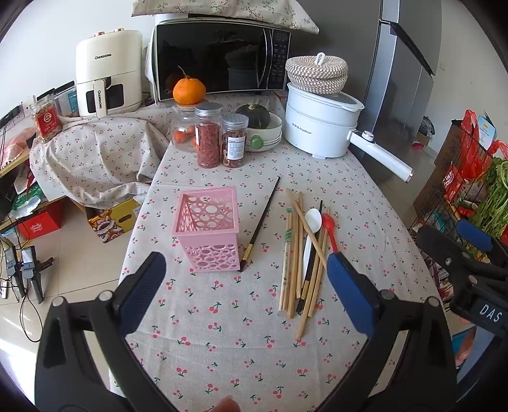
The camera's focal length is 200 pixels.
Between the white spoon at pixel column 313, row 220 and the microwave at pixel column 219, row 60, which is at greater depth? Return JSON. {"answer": "microwave"}
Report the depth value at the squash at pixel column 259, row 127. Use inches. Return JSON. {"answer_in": 19}
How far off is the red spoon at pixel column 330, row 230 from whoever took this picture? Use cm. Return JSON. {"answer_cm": 34}
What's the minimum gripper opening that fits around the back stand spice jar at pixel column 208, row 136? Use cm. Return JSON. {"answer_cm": 5}
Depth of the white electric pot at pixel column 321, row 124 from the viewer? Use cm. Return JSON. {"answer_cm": 45}
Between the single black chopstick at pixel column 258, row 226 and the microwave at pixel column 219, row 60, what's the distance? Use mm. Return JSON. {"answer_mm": 502}
